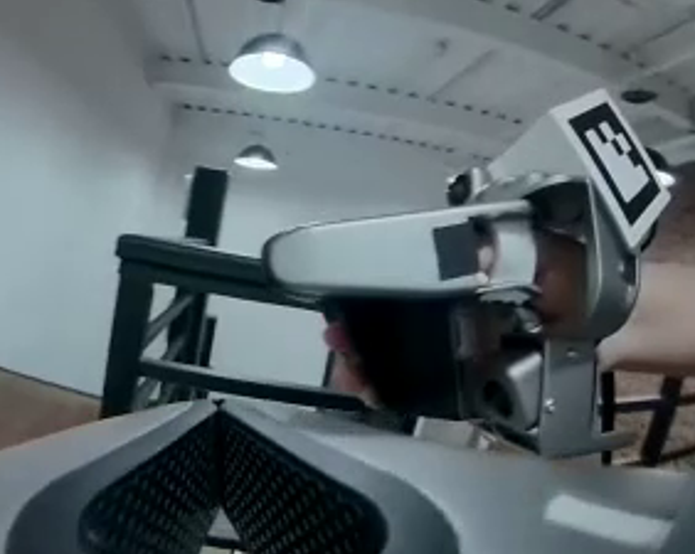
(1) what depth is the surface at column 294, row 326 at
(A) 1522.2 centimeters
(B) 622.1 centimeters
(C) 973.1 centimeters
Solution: B
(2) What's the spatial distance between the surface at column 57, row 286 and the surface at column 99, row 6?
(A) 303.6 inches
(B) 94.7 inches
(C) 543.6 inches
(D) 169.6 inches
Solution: B
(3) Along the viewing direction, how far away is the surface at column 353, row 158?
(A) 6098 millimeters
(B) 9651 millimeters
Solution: A
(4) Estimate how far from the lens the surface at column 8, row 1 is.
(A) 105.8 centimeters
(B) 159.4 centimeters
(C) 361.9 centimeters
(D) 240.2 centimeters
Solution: A
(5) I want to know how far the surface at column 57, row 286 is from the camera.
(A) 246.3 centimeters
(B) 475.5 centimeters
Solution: A
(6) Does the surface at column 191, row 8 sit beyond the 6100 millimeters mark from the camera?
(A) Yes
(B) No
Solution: B
